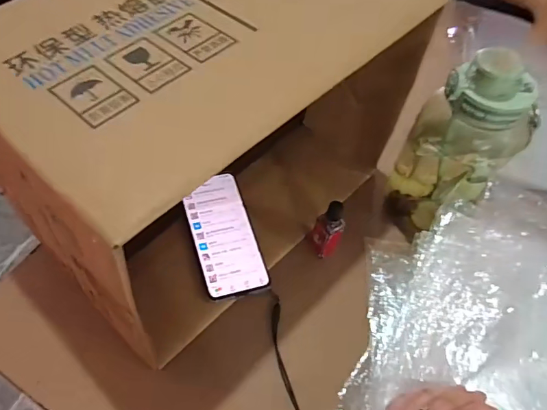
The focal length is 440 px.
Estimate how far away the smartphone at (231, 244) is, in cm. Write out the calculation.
Edges: (206, 181), (241, 295)
Real span across the view ≈ 14.1 cm
Span in pixels = √((241 − 206)² + (295 − 181)²) = 119 px
Depth = focal length × real span ÷ span in pixels = 440 × 14.1 ÷ 119 = 52.1 cm
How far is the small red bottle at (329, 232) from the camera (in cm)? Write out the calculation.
Edges: (342, 202), (317, 255)
Real span across the view ≈ 6.8 cm
Span in pixels = √((342 − 317)² + (255 − 202)²) = 59 px
Depth = focal length × real span ÷ span in pixels = 440 × 6.8 ÷ 59 = 50.7 cm
